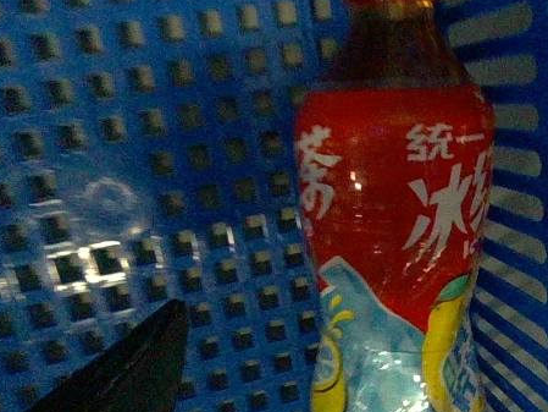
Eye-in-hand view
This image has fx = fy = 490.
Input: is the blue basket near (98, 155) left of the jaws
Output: yes
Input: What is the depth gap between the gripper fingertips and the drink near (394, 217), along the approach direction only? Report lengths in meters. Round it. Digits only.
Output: 0.04
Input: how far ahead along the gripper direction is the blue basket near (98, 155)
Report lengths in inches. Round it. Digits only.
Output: 3
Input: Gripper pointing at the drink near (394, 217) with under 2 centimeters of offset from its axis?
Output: yes
